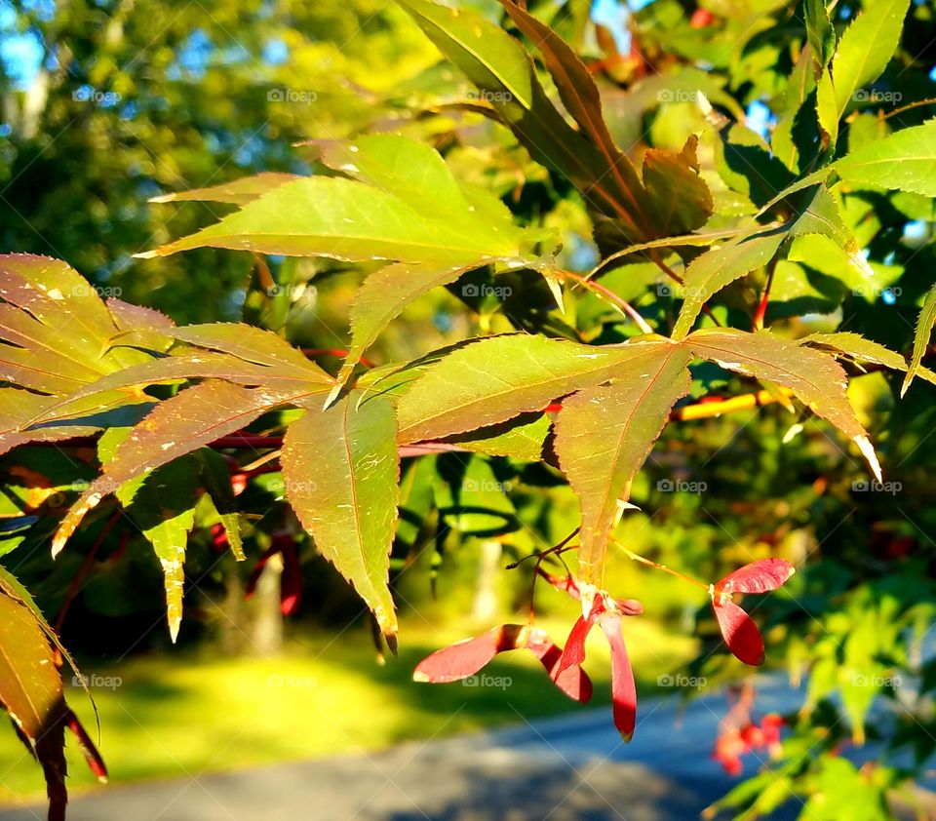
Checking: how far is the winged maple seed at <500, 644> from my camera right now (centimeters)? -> 29.7 cm
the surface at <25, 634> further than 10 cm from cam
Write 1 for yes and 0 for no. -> 1
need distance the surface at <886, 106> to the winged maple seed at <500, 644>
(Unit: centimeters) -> 14.4 cm
